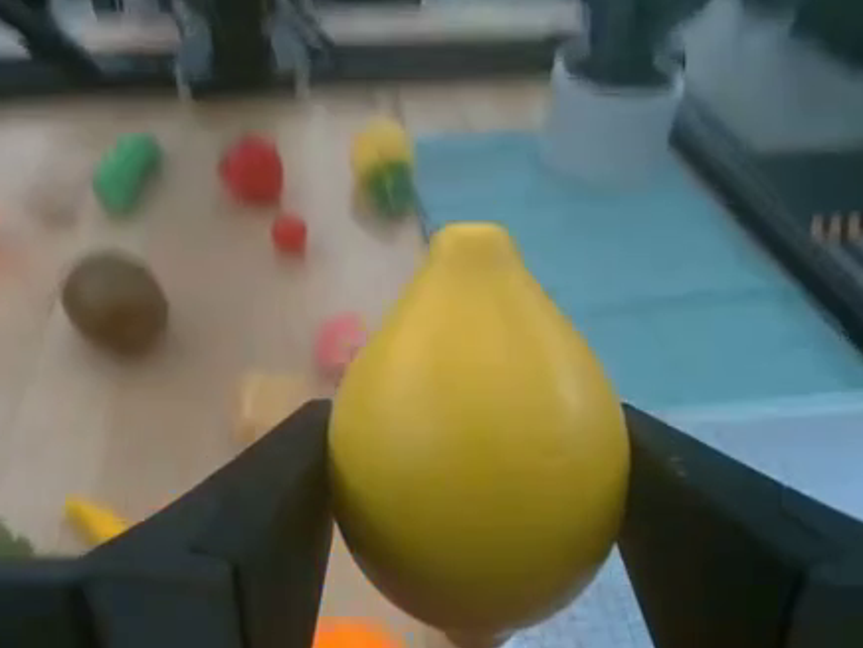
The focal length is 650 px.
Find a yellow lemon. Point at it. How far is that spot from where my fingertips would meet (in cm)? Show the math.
Where the fingertips would meet: pixel (457, 443), depth ≈ 10.9 cm
Yellow lemon: pixel (479, 458), depth ≈ 8.1 cm
Forward = object depth - fingertip depth = 8.1 - 10.9 = -2.8 cm
Right of the fingertips ≈ 0.0 cm
Down from the fingertips ≈ -0.3 cm
Straight-line distance = sqrt(forward^2 + right^2 + down^2) = sqrt((-2.8)^2 + 0.0^2 + (-0.3)^2) = 2.8 cm
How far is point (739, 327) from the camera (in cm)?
39.6
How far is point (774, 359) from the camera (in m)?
0.38
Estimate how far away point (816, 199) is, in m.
2.00
